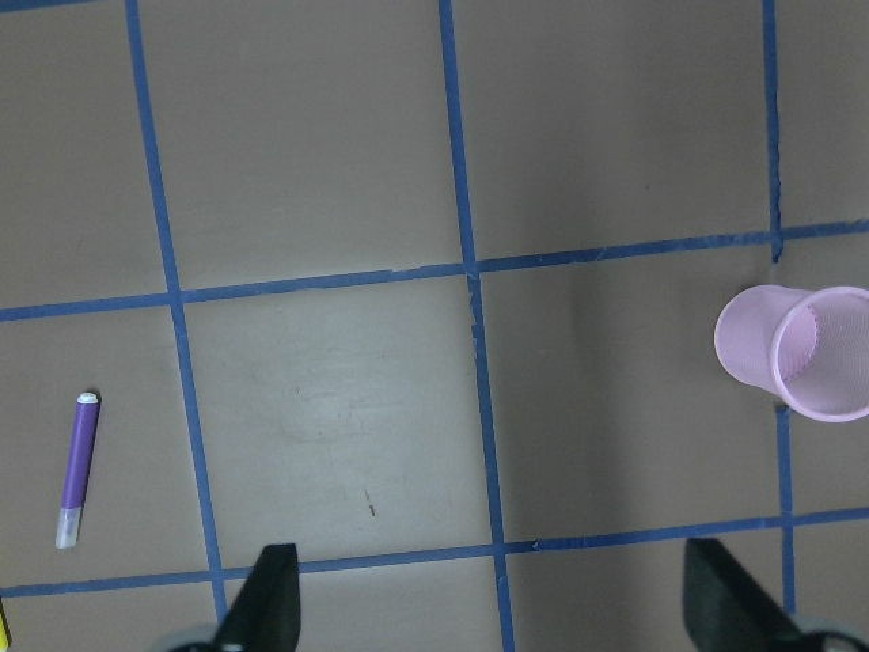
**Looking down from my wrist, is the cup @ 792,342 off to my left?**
no

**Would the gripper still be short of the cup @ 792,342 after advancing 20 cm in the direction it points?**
yes

